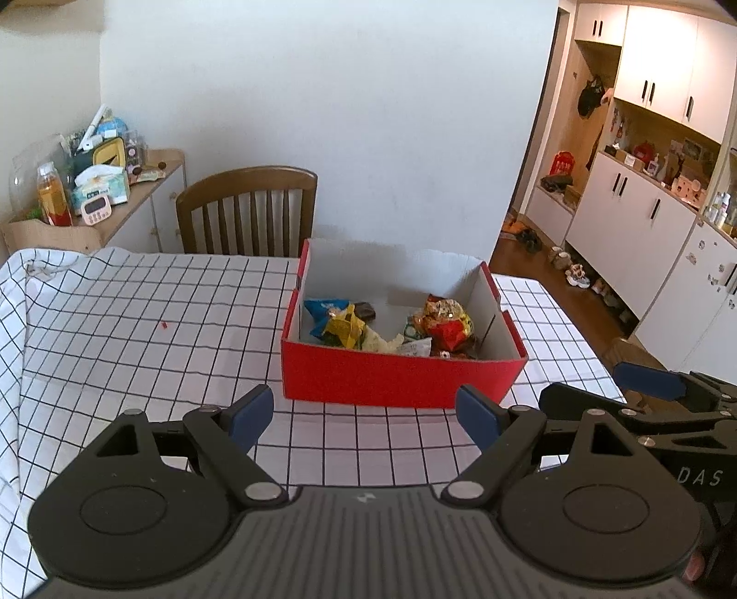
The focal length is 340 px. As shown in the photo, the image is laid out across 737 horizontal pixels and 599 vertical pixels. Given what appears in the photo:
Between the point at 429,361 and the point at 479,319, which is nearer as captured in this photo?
the point at 429,361

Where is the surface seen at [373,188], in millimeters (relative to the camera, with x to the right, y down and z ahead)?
(32, -441, 1231)

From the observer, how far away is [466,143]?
1139mm

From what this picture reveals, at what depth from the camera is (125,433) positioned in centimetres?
7.5

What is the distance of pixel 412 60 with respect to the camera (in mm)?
922

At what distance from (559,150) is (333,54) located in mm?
2568

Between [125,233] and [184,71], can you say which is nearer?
[125,233]

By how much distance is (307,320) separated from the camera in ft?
1.671

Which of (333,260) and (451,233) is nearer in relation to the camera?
(333,260)

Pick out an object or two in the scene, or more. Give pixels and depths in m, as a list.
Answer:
- tablecloth (115,323): 0.452 m
- red cardboard box (396,380): 0.379 m
- red-orange bag (445,323): 0.465 m
- low side cabinet (137,229): 0.740 m
- wooden chair (249,208): 1.027 m

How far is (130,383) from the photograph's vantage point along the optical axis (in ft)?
1.245

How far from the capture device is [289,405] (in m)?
0.406

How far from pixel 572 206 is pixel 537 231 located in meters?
0.440

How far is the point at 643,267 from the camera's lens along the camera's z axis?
1660 millimetres

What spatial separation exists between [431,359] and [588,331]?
2044 mm

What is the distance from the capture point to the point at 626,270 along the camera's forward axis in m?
1.819

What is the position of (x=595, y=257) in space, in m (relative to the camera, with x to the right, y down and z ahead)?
(1.694, -0.364, 2.099)

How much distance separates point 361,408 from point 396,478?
10.1 cm
